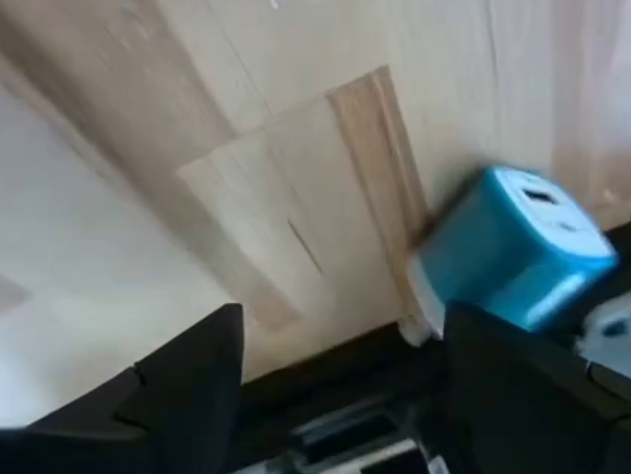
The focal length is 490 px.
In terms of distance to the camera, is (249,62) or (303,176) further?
(303,176)

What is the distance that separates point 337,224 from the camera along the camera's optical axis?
0.120 meters

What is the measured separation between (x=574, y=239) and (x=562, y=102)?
0.030 m

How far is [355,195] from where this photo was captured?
0.113m

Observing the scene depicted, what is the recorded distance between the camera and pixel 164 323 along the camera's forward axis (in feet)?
0.441

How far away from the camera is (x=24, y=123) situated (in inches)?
3.14

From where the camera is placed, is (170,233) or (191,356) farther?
(170,233)

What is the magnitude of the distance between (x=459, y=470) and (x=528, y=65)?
0.114 meters

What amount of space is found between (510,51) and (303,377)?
117 mm

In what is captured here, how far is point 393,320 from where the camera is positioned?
16.3cm

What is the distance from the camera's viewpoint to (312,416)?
0.158 m

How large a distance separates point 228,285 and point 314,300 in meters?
0.027

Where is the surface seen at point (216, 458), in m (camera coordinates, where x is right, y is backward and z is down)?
(-0.017, -0.085, 0.039)

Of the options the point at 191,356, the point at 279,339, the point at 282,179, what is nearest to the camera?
the point at 191,356

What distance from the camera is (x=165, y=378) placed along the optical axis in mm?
70

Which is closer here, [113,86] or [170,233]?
[113,86]

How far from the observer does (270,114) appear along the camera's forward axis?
9.0cm

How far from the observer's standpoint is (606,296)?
0.145 m

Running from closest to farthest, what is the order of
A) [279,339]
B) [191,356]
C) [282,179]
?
[191,356]
[282,179]
[279,339]

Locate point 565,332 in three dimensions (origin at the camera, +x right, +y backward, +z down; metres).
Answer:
(0.073, -0.143, 0.028)

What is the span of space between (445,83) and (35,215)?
84 millimetres

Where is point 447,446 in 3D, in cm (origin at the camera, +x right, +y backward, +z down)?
(4.1, -14.9, 6.5)
